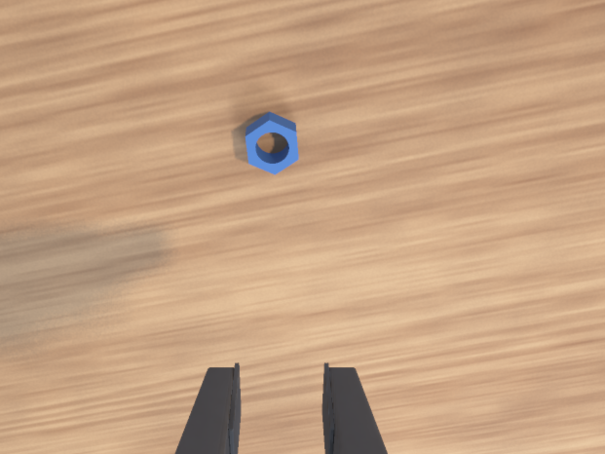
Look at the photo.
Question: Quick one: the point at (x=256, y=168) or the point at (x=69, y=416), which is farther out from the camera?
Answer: The point at (x=69, y=416).

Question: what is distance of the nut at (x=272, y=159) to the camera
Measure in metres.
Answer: About 0.197 m.

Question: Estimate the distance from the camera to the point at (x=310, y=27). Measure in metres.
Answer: About 0.182 m.

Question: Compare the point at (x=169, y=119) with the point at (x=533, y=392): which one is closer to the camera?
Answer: The point at (x=169, y=119).

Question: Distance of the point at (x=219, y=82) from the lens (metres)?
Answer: About 0.189 m.

